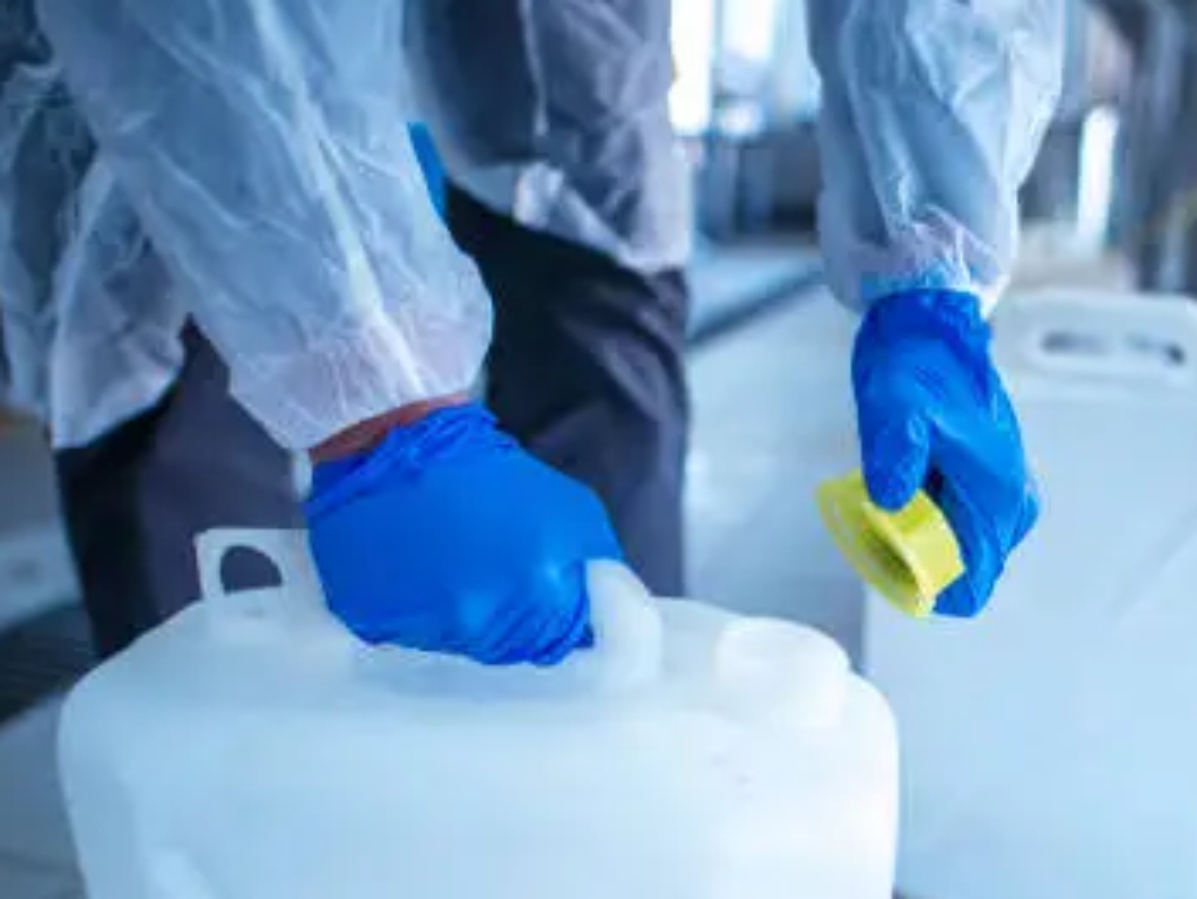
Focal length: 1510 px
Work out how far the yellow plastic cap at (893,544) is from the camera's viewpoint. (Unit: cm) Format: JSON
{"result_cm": 60.8}
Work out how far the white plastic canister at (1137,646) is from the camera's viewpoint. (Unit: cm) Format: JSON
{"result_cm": 91.2}
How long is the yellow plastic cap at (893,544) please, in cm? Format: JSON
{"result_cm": 6.5}
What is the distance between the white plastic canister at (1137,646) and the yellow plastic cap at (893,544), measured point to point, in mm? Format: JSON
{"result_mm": 360}
